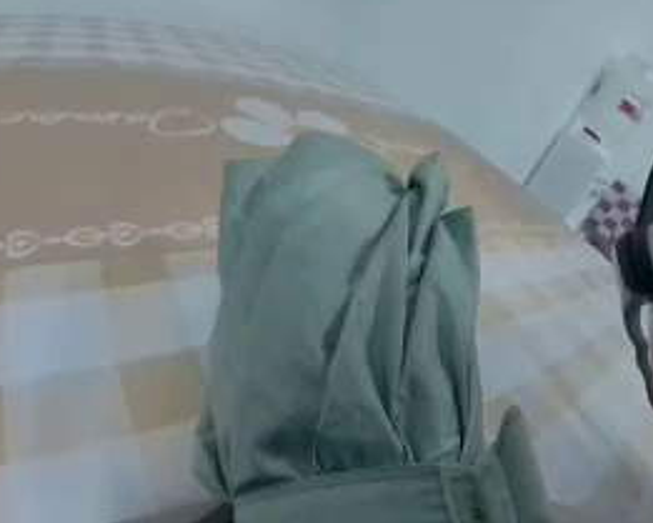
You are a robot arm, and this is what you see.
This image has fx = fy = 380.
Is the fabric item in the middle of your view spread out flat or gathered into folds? It is gathered into folds.
Of the two, the spot at pixel (371, 434) and the spot at pixel (569, 489), which one is farther back? the spot at pixel (569, 489)
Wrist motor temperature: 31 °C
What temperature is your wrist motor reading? My wrist motor is reading 31 °C.
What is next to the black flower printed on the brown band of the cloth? The flower is white, not black; white lettering is beside it.
In terms of distance to the camera, which is greater: the spot located at (349, 394) or the spot at pixel (504, 121)? the spot at pixel (504, 121)
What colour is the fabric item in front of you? Greyish green
